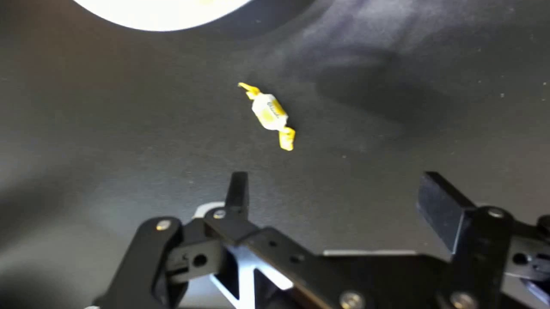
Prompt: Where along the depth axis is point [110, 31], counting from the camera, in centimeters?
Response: 24.1 centimeters

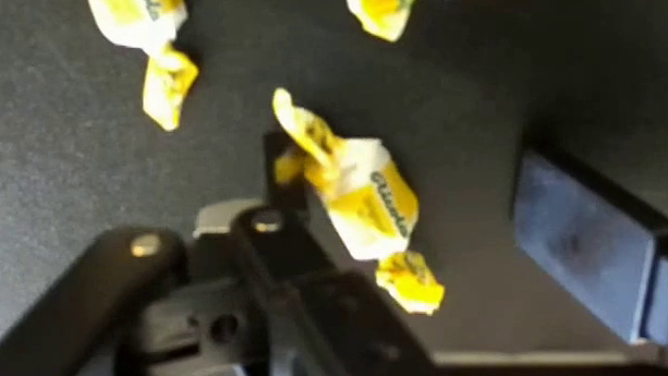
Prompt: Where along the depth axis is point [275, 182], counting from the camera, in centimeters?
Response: 14.4 centimeters

